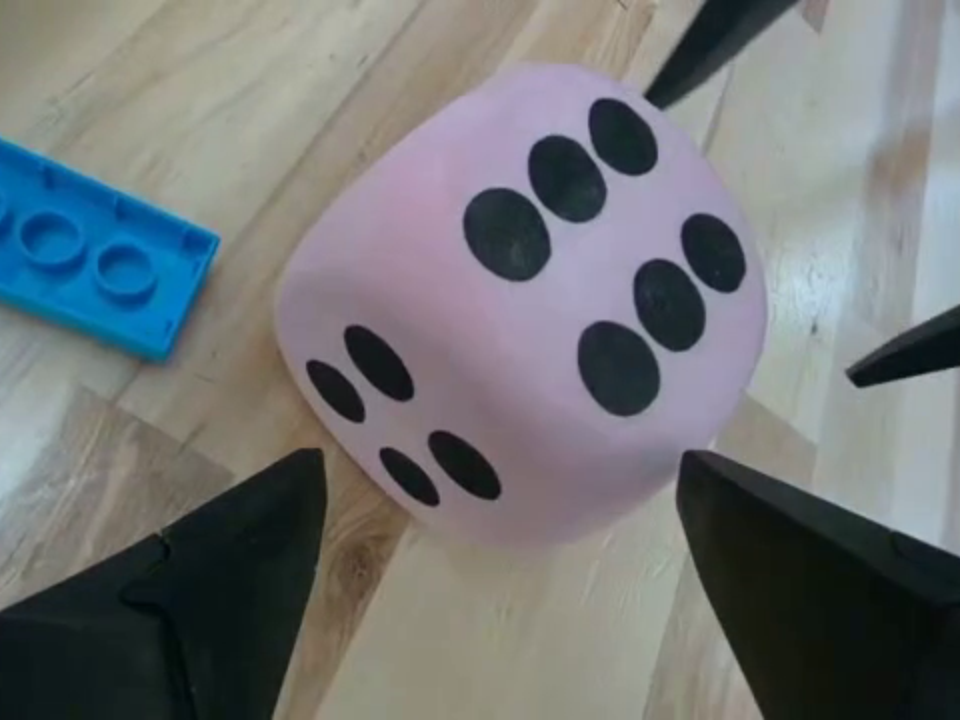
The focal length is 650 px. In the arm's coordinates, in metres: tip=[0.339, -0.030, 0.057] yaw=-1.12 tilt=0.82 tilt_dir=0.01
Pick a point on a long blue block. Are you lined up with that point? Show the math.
Long blue block: pixel (1, 229)
Spot straight below the gripper: (514, 478)
Offset right in the picture ≈ -0.095 m
Offset up in the picture ≈ 0.055 m
Picture right, in the arm's axes = (cos(yaw), sin(yaw)) = (cos(-1.12), sin(-1.12)) = (0.436, -0.900)
Picture up, in the arm's axes = (-sin(yaw), cos(yaw)) = (0.900, 0.436)
Move = offset right × picture right + offset up × picture up = -0.095 × (0.436, -0.900) + 0.055 × (0.900, 0.436) = (0.008, 0.109) m
Target = tip + move = (0.339, -0.030) + (0.008, 0.109) = (0.347, 0.079) m
Length of the move = √(0.008² + 0.109²) = 0.109 m
Lined up (within 0.02 m)? 0.109 ≥ 0.02, so no
